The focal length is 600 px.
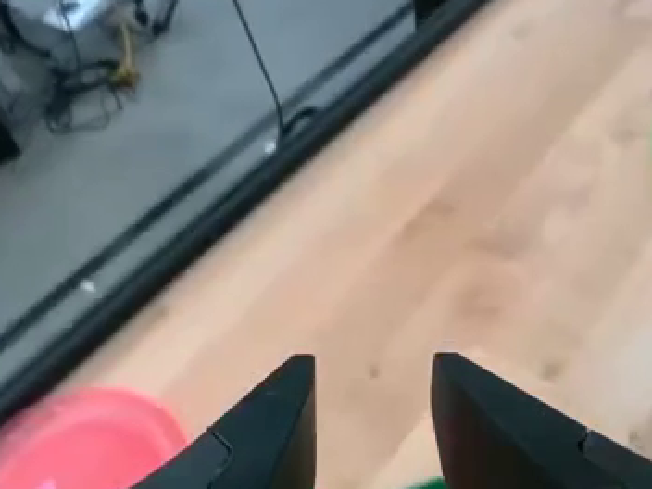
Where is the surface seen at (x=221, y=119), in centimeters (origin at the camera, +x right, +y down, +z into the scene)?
(-38.8, -45.9, 224.4)

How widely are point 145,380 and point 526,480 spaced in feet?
1.13

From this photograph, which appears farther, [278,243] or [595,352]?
[278,243]

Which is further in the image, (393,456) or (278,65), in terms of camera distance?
(278,65)

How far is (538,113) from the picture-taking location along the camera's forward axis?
48.7 centimetres

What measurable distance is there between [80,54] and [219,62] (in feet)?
2.02

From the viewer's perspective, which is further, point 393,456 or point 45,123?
point 45,123

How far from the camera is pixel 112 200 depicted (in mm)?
2033

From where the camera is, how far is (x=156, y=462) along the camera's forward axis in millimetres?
334

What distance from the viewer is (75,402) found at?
37.1 cm

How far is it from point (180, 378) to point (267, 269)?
9.8 centimetres

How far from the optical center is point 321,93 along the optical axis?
2.20 metres

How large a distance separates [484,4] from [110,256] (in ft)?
4.92

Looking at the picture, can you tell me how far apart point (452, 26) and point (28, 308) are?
1.58 m

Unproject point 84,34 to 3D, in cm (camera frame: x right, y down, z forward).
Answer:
(-104.8, -90.8, 262.7)

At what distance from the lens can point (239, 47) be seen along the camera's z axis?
102.18 inches

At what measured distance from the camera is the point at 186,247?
0.44m

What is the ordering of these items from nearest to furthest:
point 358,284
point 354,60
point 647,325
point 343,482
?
point 343,482 < point 647,325 < point 358,284 < point 354,60

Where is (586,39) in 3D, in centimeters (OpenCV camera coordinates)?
(23.0, -18.1, 54.5)

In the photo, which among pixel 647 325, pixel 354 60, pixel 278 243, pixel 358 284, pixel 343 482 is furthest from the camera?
pixel 354 60

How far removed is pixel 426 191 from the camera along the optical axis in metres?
0.45

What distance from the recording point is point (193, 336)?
395 millimetres

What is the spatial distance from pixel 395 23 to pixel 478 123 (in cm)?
211.1
